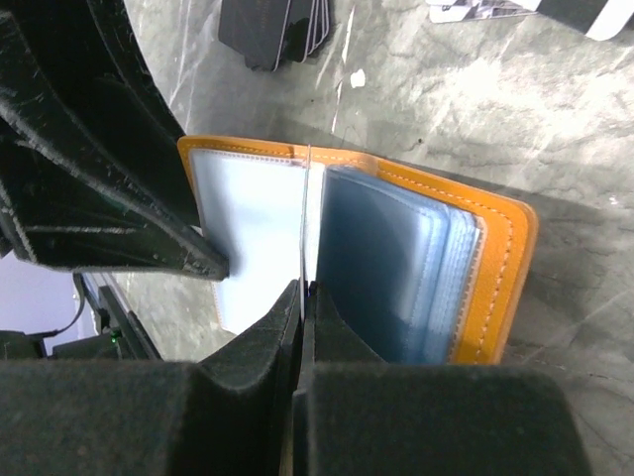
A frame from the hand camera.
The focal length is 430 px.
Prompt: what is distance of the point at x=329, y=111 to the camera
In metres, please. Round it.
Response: 0.16

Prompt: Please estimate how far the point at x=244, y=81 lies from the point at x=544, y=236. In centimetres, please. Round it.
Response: 15

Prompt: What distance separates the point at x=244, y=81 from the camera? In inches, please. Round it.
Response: 8

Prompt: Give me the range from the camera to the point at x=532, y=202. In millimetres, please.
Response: 105

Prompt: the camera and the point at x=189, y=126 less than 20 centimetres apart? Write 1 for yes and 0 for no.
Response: 0

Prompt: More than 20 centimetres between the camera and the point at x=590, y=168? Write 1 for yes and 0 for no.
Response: 0

